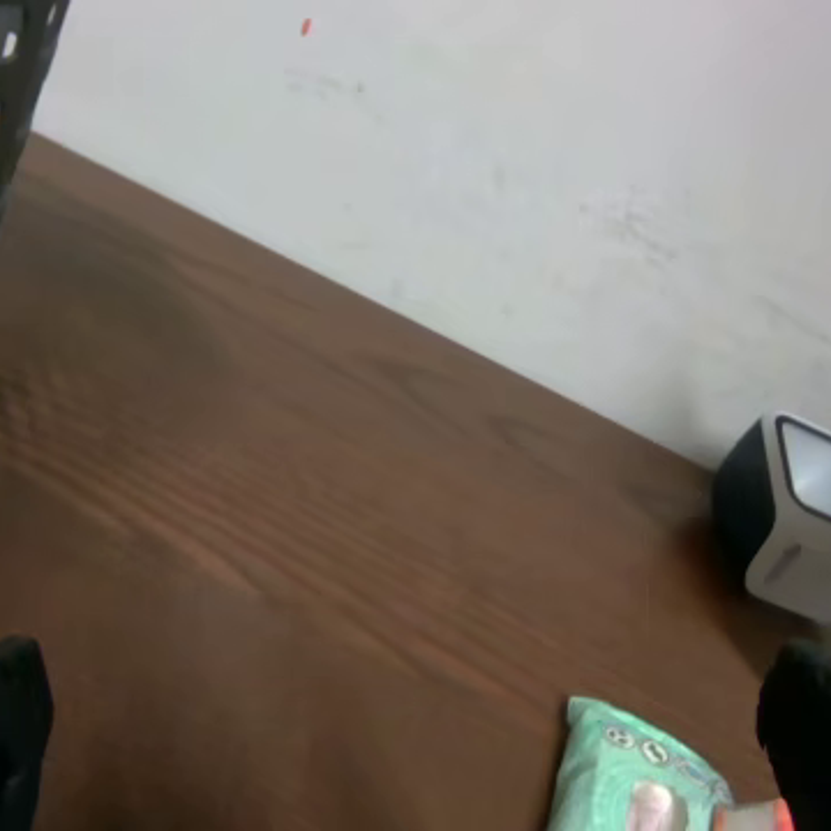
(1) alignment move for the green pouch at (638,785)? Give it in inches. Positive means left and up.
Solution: -3.6, -7.1
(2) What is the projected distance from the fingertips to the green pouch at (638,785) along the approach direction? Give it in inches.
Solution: 4.8
